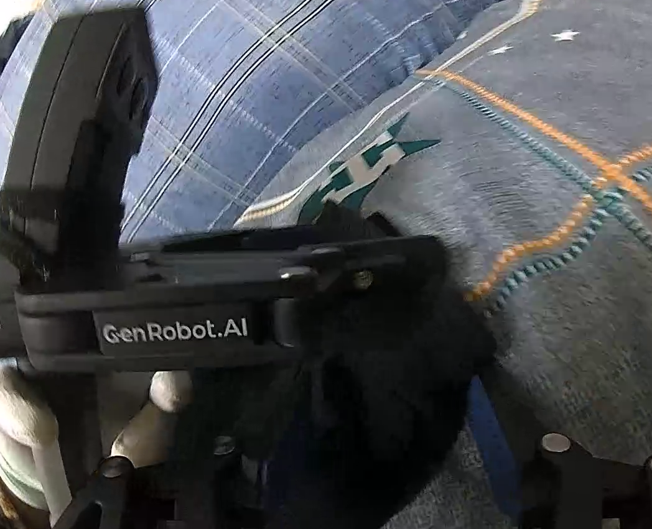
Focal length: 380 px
### I need to know: is the spot at [277, 157] nearer the camera than the spot at [367, 193] is?
No

### In this picture, how far from the camera is the spot at [135, 352]? Answer in centimeters. Leave out the unit.
7.8

### Please tell me the depth of the spot at [546, 81] as seen from the camera. Answer in centimeters. Leave out the unit.
16.7

### I'm trying to figure out if the spot at [382, 407] or the spot at [463, 179] is closer to the camera. Which?
spot at [382, 407]

